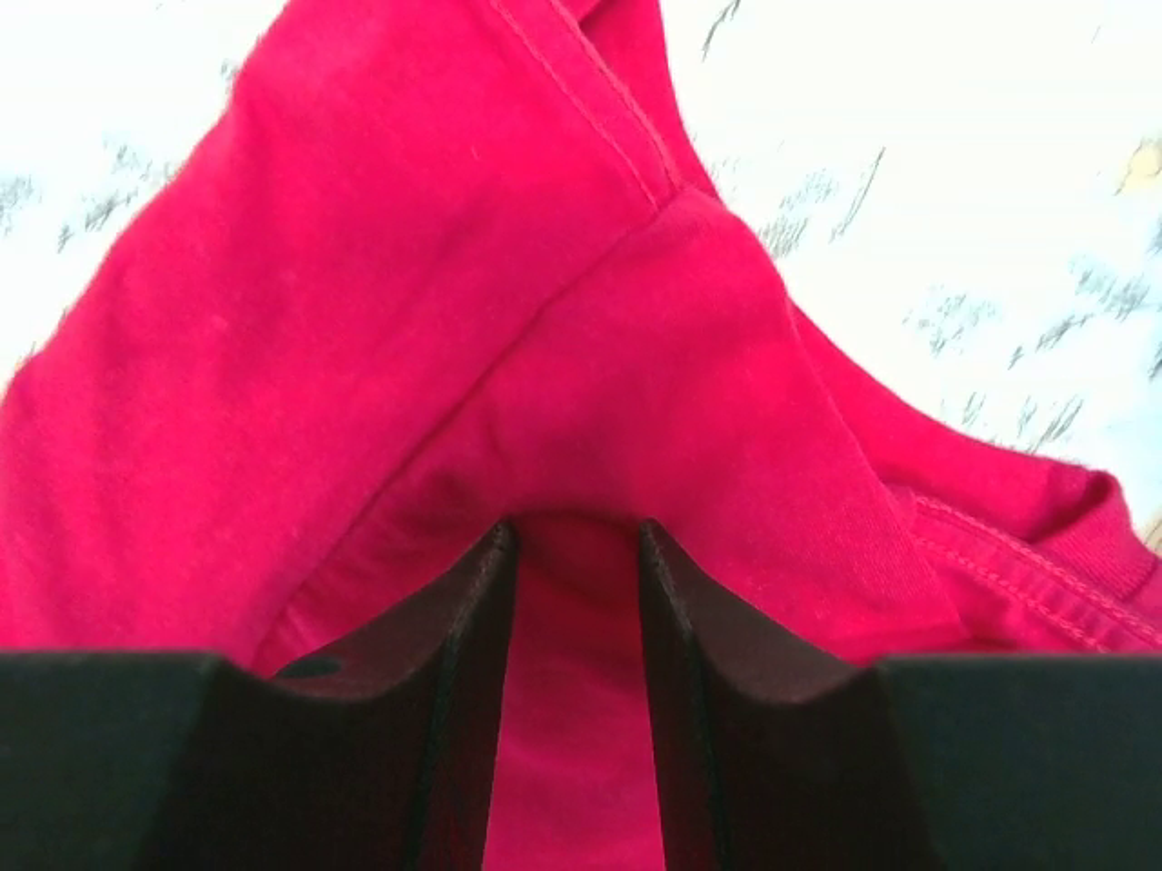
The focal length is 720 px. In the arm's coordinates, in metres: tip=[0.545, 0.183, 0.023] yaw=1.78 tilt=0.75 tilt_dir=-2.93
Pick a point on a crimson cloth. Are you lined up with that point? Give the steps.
Crimson cloth: pixel (445, 291)
Where the gripper would land, going straight down: (575, 535)
Gap right in the picture ≈ -0.025 m
Gap up in the picture ≈ 0.049 m
Picture right, in the arm's axes = (cos(yaw), sin(yaw)) = (cos(1.78), sin(1.78)) = (-0.208, 0.978)
Picture up, in the arm's axes = (-sin(yaw), cos(yaw)) = (-0.978, -0.208)
Move = gap right × picture right + gap up × picture up = -0.025 × (-0.208, 0.978) + 0.049 × (-0.978, -0.208) = (-0.043, -0.035) m
Target = tip + move = (0.545, 0.183) + (-0.043, -0.035) = (0.502, 0.148) m
Length of the move = √((-0.043)² + (-0.035)²) = 0.055 m
Lined up (within 0.02 m)? 0.055 ≥ 0.02, so no
